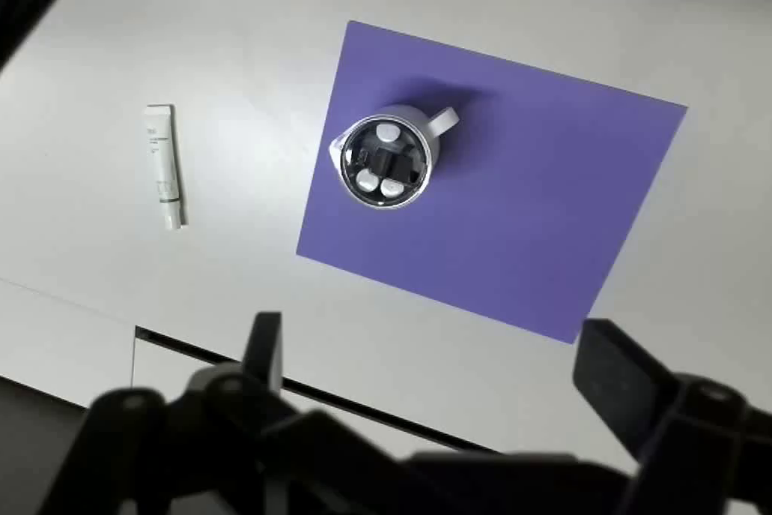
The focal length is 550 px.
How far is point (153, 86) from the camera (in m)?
0.62
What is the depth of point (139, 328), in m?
0.76
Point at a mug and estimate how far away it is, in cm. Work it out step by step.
Pixel: (384, 152)
Endpoints: (379, 110), (421, 192)
Size in pixels = sqrt((421 - 379)^2 + (192 - 110)^2) = 92 px
Real size: about 8.0 cm
Distance from the camera = focal length * real size / size in pixels = 550 * 8.0 / 92 = 47.8 cm
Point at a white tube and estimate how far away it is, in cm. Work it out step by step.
Pixel: (158, 113)
Endpoints: (157, 104), (169, 228)
Size in pixels = sqrt((169 - 157)^2 + (228 - 104)^2) = 125 px
Real size: about 14.4 cm
Distance from the camera = focal length * real size / size in pixels = 550 * 14.4 / 125 = 63.4 cm
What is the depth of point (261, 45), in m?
0.57
